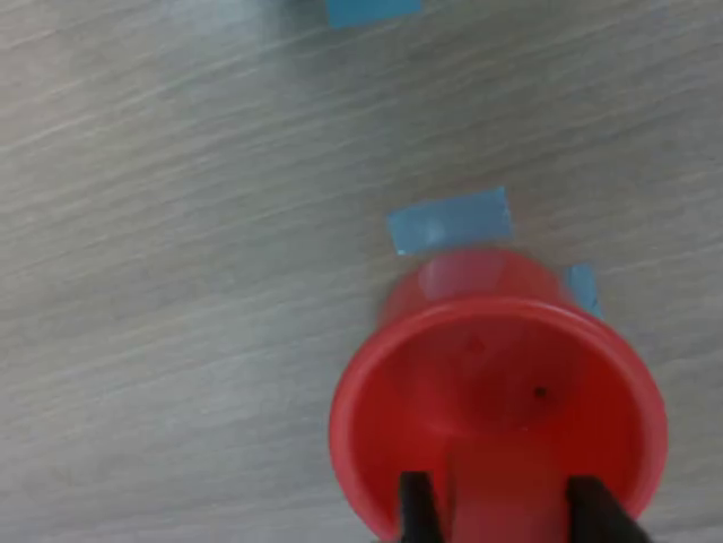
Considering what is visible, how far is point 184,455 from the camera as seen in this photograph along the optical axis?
0.30 meters

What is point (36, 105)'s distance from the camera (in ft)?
0.84

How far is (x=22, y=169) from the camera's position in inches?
10.43

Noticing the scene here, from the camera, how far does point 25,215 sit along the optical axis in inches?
10.68

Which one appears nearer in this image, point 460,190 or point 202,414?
point 460,190

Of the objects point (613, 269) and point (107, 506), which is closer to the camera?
point (613, 269)

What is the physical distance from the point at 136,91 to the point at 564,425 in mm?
196

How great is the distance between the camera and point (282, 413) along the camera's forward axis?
0.952 feet

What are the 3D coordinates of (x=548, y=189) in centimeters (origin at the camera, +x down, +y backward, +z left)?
(-3.0, -24.7, -6.7)

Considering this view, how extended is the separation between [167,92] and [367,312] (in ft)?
0.36

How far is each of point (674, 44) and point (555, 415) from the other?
5.31 inches

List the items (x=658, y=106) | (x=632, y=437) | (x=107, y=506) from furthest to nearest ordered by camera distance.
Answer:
1. (x=107, y=506)
2. (x=658, y=106)
3. (x=632, y=437)

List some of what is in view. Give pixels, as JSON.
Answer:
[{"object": "red cube", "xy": [504, 498]}]

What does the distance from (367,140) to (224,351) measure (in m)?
0.10

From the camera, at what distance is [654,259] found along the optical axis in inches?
9.90

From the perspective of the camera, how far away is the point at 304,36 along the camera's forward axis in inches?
9.36

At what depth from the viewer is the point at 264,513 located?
30.9cm

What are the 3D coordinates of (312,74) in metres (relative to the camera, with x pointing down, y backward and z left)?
(-0.070, -0.242, 0.017)
